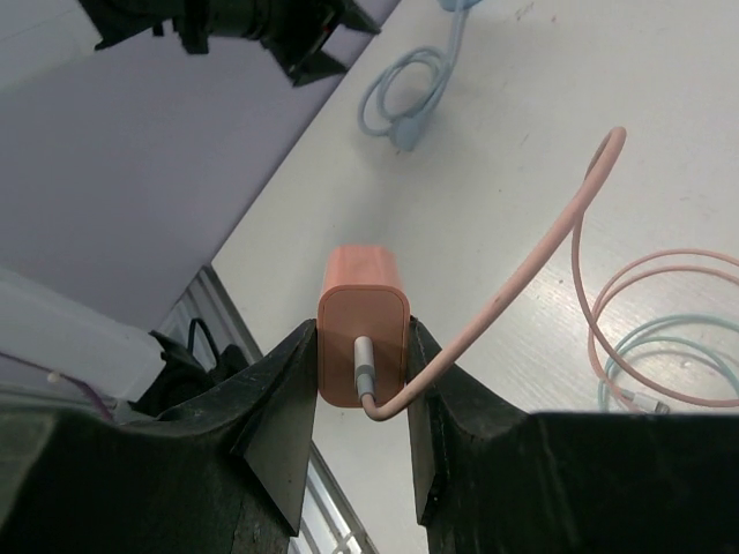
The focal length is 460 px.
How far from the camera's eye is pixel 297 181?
0.687 m

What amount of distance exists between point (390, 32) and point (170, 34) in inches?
12.34

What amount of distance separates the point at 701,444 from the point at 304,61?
51.5cm

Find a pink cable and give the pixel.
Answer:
(542, 247)

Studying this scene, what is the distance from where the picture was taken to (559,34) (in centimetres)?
48.7

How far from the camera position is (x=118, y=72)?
22.12 inches

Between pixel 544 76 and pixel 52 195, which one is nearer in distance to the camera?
pixel 544 76

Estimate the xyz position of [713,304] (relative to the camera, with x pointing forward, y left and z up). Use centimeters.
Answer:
(31.2, -23.3, -2.1)

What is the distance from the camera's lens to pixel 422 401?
8.2 centimetres

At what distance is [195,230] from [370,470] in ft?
2.415

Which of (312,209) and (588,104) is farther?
(312,209)

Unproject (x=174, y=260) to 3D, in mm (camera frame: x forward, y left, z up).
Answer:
(724, 327, 23)

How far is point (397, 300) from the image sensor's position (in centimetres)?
13.0

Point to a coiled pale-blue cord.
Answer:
[408, 97]

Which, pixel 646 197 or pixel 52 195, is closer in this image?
pixel 646 197

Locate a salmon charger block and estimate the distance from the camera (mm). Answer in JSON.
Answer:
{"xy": [359, 289], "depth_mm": 128}

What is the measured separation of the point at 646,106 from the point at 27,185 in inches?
27.63

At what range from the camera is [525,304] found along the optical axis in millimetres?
396

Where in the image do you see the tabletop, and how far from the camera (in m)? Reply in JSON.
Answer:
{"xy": [520, 68], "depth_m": 0.502}

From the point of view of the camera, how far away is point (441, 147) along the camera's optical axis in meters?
0.531

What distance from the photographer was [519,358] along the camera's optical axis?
38.1 cm
